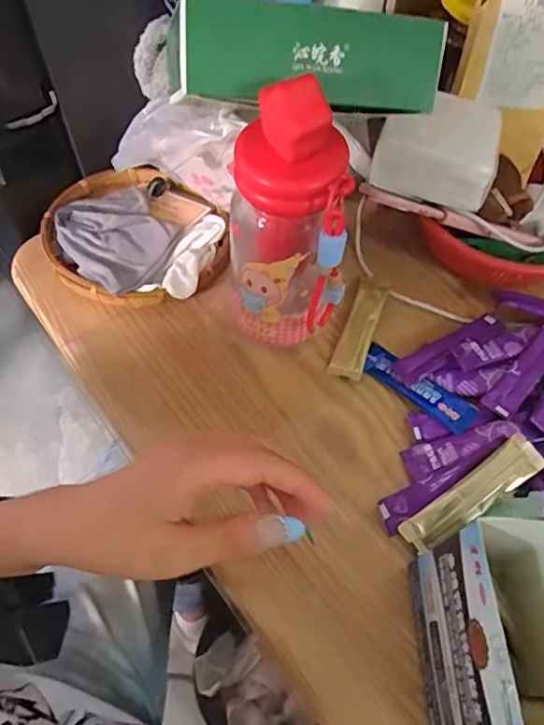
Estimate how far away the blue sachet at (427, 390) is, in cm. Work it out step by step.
Endpoints: (366, 358), (472, 425)
Physical size ≈ 9.6 cm
Apparent size = √((472 − 366)² + (425 − 358)²) = 125 px
Focal length ≈ 530 px
Distance from the camera = focal length × physical size ÷ apparent size = 530 × 9.6 ÷ 125 = 40.7 cm
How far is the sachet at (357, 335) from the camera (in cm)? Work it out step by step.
Endpoints: (374, 280), (342, 377)
Physical size ≈ 8.3 cm
Apparent size = √((374 − 342)² + (377 − 280)²) = 102 px
Distance from the camera = focal length × physical size ÷ apparent size = 530 × 8.3 ÷ 102 = 43.1 cm
